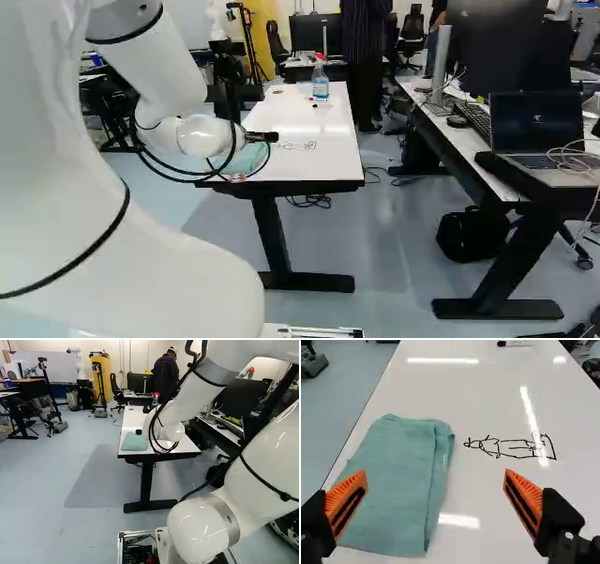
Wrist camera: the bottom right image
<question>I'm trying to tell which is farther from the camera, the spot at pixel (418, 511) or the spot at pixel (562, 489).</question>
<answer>The spot at pixel (562, 489) is further.</answer>
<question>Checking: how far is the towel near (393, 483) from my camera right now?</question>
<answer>25.9 cm from the camera.</answer>
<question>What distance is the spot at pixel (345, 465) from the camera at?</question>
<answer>I'd say 28.9 cm.</answer>
